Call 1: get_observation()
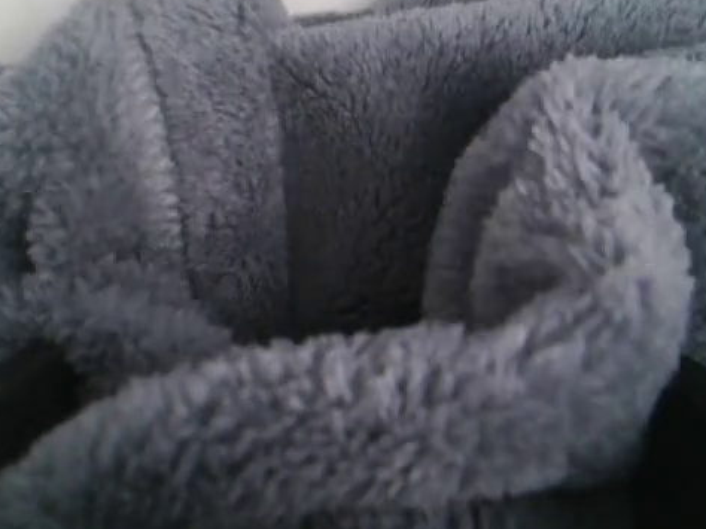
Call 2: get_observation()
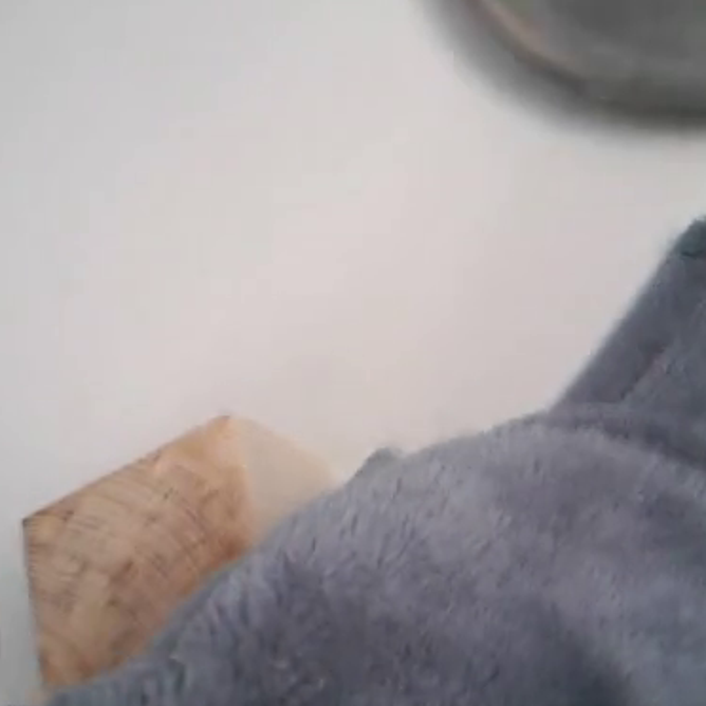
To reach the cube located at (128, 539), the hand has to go left.
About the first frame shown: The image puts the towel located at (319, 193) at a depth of 15.8 centimeters.
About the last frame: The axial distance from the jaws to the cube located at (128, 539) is 15.1 centimeters.
